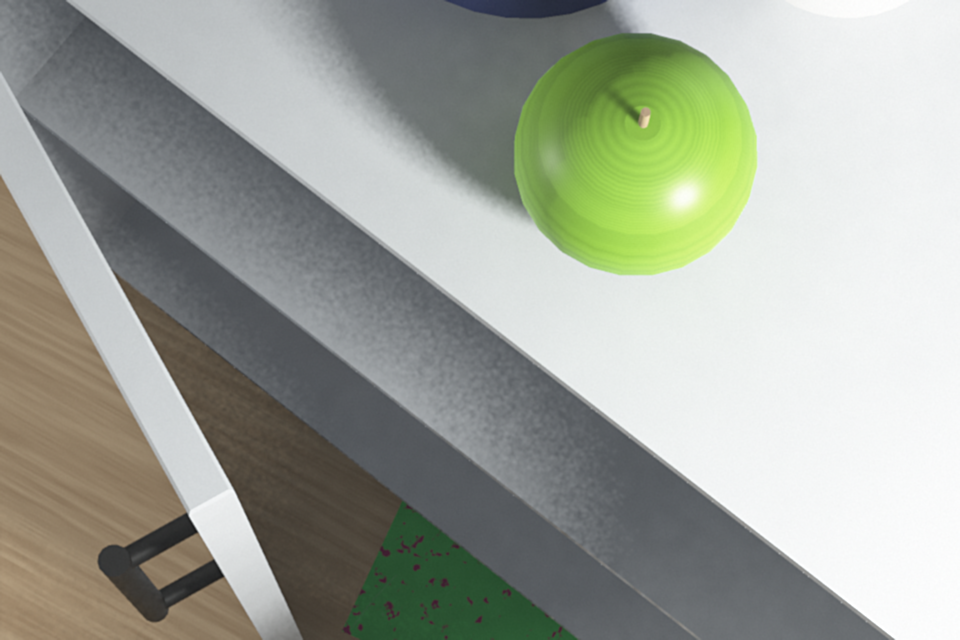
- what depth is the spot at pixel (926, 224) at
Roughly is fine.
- 0.80 metres
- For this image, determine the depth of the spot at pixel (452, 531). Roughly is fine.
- 1.26 metres
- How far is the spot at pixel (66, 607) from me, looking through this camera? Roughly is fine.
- 1.25 metres
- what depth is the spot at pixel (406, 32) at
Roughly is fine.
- 0.81 metres
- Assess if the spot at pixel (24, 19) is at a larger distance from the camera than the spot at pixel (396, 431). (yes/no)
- no
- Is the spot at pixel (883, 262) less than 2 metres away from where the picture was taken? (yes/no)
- yes
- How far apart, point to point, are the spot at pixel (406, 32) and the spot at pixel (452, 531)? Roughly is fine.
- 0.48 metres
